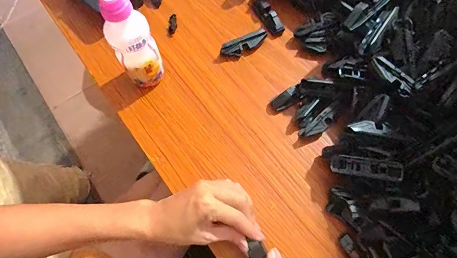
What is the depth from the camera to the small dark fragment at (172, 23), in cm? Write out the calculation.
Edge pixels: (174, 13), (170, 36)
True span across the line of sight ≈ 3.6 cm
Span in the image = sqrt((174 - 170)^2 + (36 - 13)^2) = 23 px
Focal length ≈ 310 px
Depth = focal length * true span / span in the image = 310 * 3.6 / 23 = 48.5 cm
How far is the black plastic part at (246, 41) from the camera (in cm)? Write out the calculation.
Edge pixels: (219, 53), (267, 34)
True span across the line of sight ≈ 7.5 cm
Span in the image = sqrt((267 - 219)^2 + (53 - 34)^2) = 52 px
Depth = focal length * true span / span in the image = 310 * 7.5 / 52 = 44.7 cm
